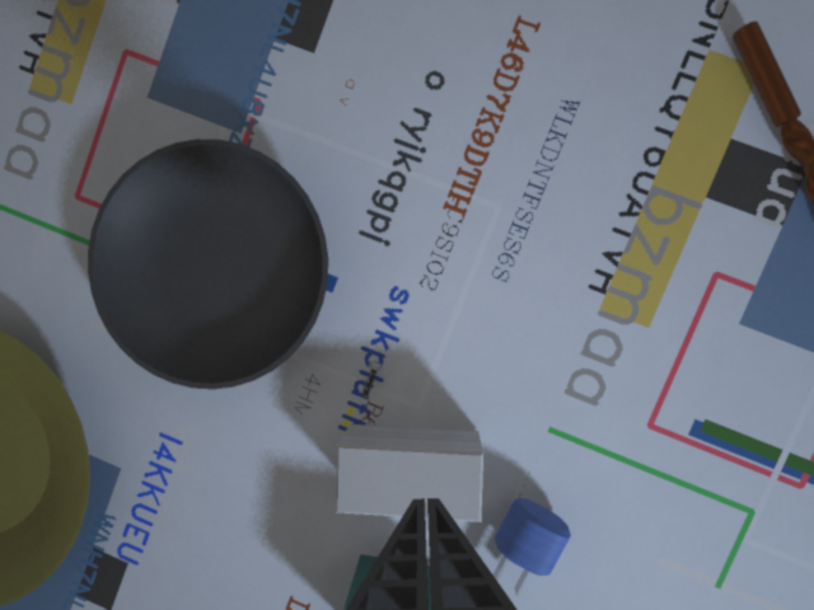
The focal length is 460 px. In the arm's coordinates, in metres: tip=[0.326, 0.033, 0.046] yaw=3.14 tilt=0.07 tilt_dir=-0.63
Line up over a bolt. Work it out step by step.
Bolt: at (372, 378)
Where the gripper would land: (432, 426)
Gap right in the picture: about -0.030 m
Gap up in the picture: about 0.028 m
Picture right, in the arm's axes = (cos(yaw), sin(yaw)) = (cos(3.14), sin(3.14)) = (-1.000, 0.002)
Picture up, in the arm's axes = (-sin(yaw), cos(yaw)) = (-0.002, -1.000)
Move = gap right * picture right + gap up * picture up = -0.030 * (-1.000, 0.002) + 0.028 * (-0.002, -1.000) = (0.030, -0.028) m
Goal = tip + move = (0.326, 0.033) + (0.030, -0.028) = (0.356, 0.005) m
Distance to move = sqrt(0.030^2 + (-0.028)^2) = 0.041 m
Lined up before moving (within 0.02 m)? 0.041 >= 0.02, so no
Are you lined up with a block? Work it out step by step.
Block: at (408, 470)
Where the gripper would land: (432, 426)
Gap right in the picture: about -0.010 m
Gap up in the picture: about -0.010 m
Picture right, in the arm's axes = (cos(yaw), sin(yaw)) = (cos(3.14), sin(3.14)) = (-1.000, 0.002)
Picture up, in the arm's axes = (-sin(yaw), cos(yaw)) = (-0.002, -1.000)
Move = gap right * picture right + gap up * picture up = -0.010 * (-1.000, 0.002) + (-0.010) * (-0.002, -1.000) = (0.010, 0.010) m
Goal = tip + move = (0.326, 0.033) + (0.010, 0.010) = (0.336, 0.043) m
Distance to move = sqrt(0.010^2 + 0.010^2) = 0.014 m
Lined up (within 0.02 m)? 0.014 < 0.02, so yes
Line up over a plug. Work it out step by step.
Plug: at (531, 540)
Where the gripper would land: (432, 426)
Gap right in the picture: about 0.047 m
Gap up in the picture: about -0.049 m
Picture right, in the arm's axes = (cos(yaw), sin(yaw)) = (cos(3.14), sin(3.14)) = (-1.000, 0.002)
Picture up, in the arm's axes = (-sin(yaw), cos(yaw)) = (-0.002, -1.000)
Move = gap right * picture right + gap up * picture up = 0.047 * (-1.000, 0.002) + (-0.049) * (-0.002, -1.000) = (-0.047, 0.049) m
Goal = tip + move = (0.326, 0.033) + (-0.047, 0.049) = (0.279, 0.082) m
Distance to move = sqrt((-0.047)^2 + 0.049^2) = 0.068 m
Lined up before moving (within 0.02 m)? 0.068 >= 0.02, so no
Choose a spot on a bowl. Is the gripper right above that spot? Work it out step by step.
Bowl: at (207, 263)
Where the gripper would land: (432, 426)
Gap right in the picture: about -0.117 m
Gap up in the picture: about 0.092 m
Picture right, in the arm's axes = (cos(yaw), sin(yaw)) = (cos(3.14), sin(3.14)) = (-1.000, 0.002)
Picture up, in the arm's axes = (-sin(yaw), cos(yaw)) = (-0.002, -1.000)
Move = gap right * picture right + gap up * picture up = -0.117 * (-1.000, 0.002) + 0.092 * (-0.002, -1.000) = (0.117, -0.092) m
Goal = tip + move = (0.326, 0.033) + (0.117, -0.092) = (0.443, -0.059) m
Distance to move = sqrt(0.117^2 + (-0.092)^2) = 0.149 m
Lined up (within 0.02 m)? 0.149 >= 0.02, so no
